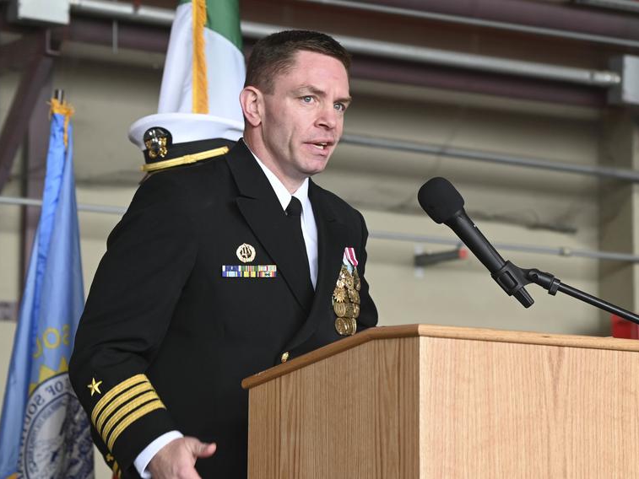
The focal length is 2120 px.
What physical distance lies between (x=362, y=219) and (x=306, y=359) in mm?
1529

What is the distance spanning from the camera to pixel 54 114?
21.2ft

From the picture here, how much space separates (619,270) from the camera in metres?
11.8

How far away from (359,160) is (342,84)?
7.16 meters

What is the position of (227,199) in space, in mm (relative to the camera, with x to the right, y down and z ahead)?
(-159, -69, 3655)

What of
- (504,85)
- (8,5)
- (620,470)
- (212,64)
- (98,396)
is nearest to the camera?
(620,470)

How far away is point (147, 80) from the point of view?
9899mm

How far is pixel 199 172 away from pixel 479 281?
7686 mm

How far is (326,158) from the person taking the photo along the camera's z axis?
12.1 feet

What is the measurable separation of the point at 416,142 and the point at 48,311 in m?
5.11

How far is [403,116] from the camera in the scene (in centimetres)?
1116

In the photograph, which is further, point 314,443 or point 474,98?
point 474,98

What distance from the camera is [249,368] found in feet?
11.3

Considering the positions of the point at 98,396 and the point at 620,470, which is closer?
the point at 620,470

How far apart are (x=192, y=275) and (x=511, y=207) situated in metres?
8.24

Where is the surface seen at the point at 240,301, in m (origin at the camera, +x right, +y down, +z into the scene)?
(-0.13, 0.10, 3.48)

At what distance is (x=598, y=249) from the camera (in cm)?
1194

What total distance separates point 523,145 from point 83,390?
869 cm

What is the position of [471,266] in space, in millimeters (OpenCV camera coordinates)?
(811, 146, 11321)

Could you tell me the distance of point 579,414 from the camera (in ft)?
8.14

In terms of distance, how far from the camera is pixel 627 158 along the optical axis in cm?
1185

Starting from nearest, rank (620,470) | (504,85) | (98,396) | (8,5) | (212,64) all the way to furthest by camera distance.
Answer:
(620,470) → (98,396) → (212,64) → (8,5) → (504,85)

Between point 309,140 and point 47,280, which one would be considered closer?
point 309,140
